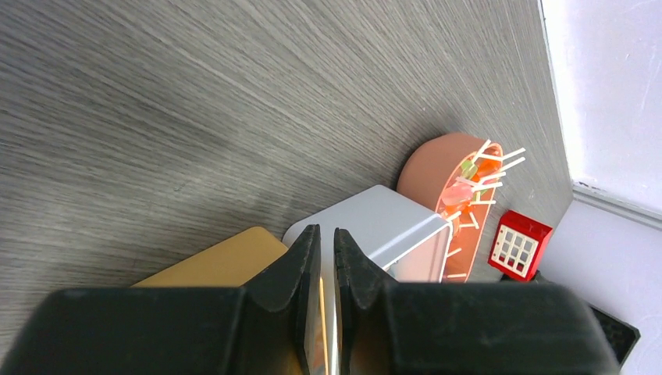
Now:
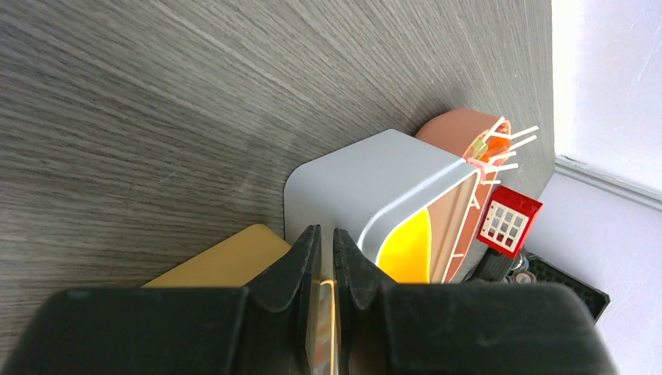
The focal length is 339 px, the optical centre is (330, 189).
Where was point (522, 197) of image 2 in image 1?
[531, 221]
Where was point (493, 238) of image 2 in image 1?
[504, 263]
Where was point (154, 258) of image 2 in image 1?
[170, 255]
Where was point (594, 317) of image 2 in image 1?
[623, 353]
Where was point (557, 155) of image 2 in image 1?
[575, 182]
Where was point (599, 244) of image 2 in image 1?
[625, 274]
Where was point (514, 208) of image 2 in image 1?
[523, 233]
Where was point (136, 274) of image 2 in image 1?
[153, 268]
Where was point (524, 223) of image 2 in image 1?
[533, 247]
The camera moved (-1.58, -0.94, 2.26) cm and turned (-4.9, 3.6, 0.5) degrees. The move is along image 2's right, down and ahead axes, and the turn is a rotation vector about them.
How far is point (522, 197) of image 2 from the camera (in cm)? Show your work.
In image 1: (531, 221)
Lens distortion: small
With the camera's turn undone = (531, 221) rotated by (4.9, -3.6, -0.5) degrees = (503, 190)
Disparity in x = 503 - 522 = -19 px
Pixels from centre = 503 - 330 = 173 px
Depth = (focal length * move right - pixels from centre * move ahead) / disparity = (339 * (-1.58) - 173 * 2.26) / (-19) = (-535.62 - 390.98) / (-19) = -926.6 / (-19) = 48.8 cm
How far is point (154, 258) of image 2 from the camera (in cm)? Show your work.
In image 1: (170, 255)
Lens distortion: small
With the camera's turn undone = (170, 255) rotated by (4.9, -3.6, -0.5) degrees = (146, 228)
Disparity in y = 228 - 258 = -30 px
Pixels from centre = 228 - 189 = 39 px
Depth = (focal length * move down - pixels from centre * move ahead) / disparity = (339 * (-0.94) - 39 * 2.26) / (-30) = (-318.66 - 88.14) / (-30) = -406.8 / (-30) = 13.6 cm
